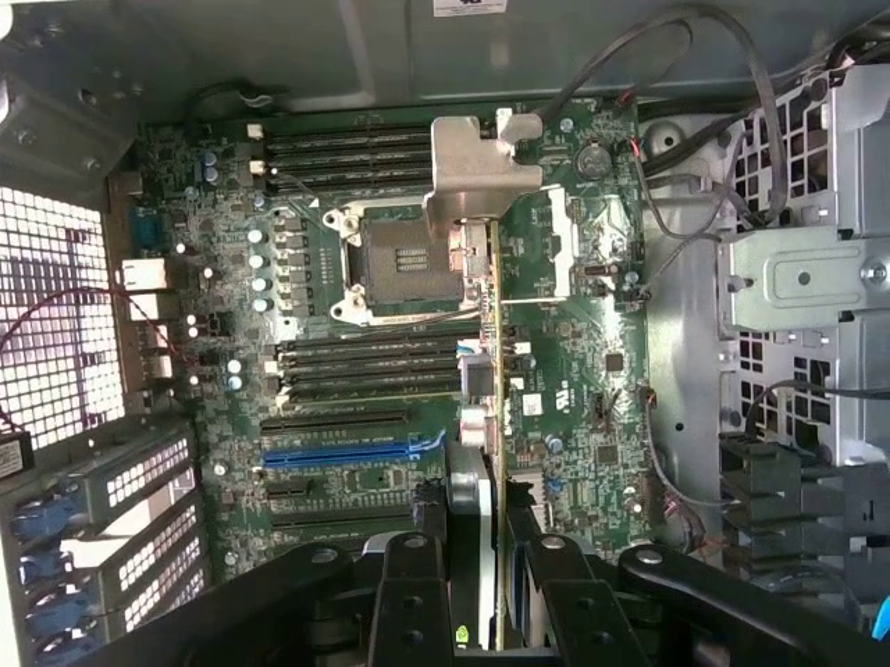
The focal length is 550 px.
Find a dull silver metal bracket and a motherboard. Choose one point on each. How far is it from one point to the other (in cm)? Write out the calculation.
Dull silver metal bracket: pixel (786, 278), depth ≈ 26.0 cm
Motherboard: pixel (331, 327), depth ≈ 33.4 cm
Difference across the image ≈ 23.4 cm
Depth difference = 33.4 − 26.0 = 7.4 cm
Straight-line distance = √(difference across the image² + depth difference²) = √(23.4² + 7.4²) = 24.5 cm
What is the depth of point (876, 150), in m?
0.258
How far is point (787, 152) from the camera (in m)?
0.291
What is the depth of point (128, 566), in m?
0.256
